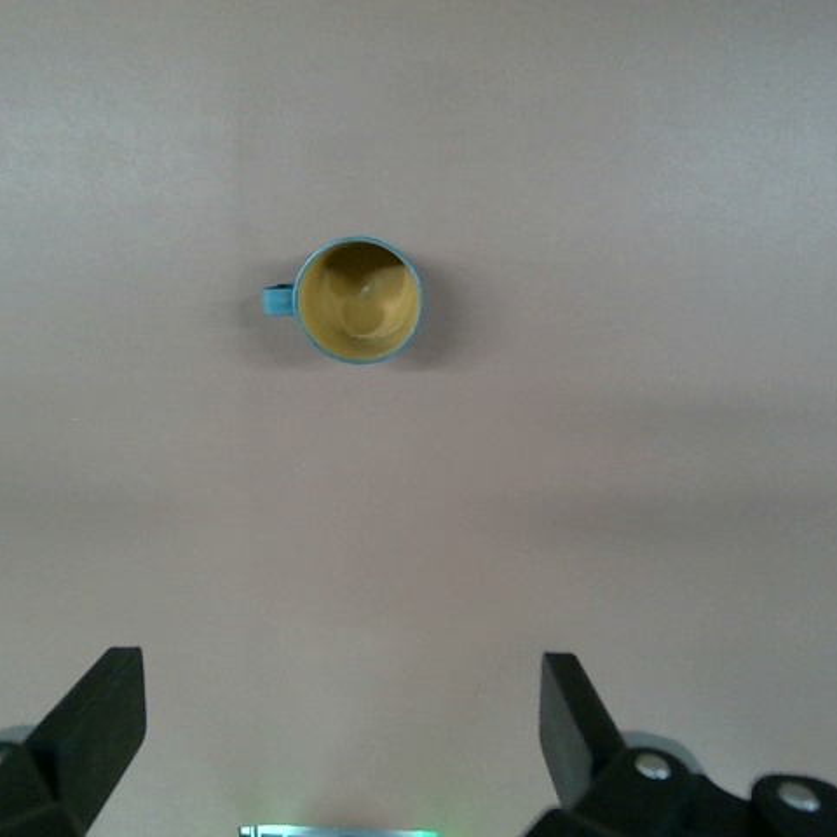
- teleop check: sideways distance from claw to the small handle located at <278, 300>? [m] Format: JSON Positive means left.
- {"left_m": 0.07}
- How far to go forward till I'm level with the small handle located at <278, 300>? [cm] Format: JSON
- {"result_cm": 34}
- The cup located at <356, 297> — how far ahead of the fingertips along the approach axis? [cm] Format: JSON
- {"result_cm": 38}
